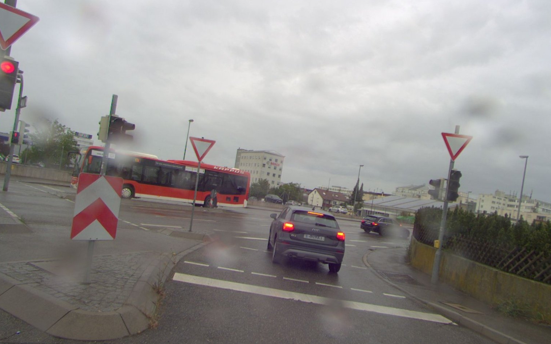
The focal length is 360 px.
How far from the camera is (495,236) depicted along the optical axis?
330 inches

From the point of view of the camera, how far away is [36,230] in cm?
845

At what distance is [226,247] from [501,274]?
6.90 meters

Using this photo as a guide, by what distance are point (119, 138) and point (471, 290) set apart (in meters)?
9.06

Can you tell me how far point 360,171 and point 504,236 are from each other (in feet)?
153

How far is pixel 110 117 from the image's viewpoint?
324 inches

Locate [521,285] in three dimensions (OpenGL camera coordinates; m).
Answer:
(5.04, -2.24, -7.01)

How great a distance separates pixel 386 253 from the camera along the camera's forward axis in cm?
1617

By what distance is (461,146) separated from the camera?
965 cm

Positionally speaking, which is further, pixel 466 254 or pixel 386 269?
pixel 386 269

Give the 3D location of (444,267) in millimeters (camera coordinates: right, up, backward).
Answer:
(4913, -2681, -10063)

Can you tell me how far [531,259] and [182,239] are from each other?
8.88m

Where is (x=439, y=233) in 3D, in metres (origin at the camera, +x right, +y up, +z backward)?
(5.14, -1.85, -10.95)

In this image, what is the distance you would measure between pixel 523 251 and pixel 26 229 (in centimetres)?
1070

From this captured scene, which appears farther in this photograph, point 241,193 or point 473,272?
point 241,193

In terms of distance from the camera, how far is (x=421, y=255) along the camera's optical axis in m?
11.9

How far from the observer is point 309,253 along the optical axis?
8.46 meters

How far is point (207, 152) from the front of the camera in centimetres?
1146

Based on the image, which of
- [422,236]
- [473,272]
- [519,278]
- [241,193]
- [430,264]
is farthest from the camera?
[241,193]

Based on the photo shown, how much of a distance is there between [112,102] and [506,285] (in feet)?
31.3

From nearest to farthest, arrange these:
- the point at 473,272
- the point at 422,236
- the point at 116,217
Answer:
the point at 116,217
the point at 473,272
the point at 422,236

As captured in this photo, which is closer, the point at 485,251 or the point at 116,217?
the point at 116,217

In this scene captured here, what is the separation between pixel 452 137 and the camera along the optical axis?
9.73 metres
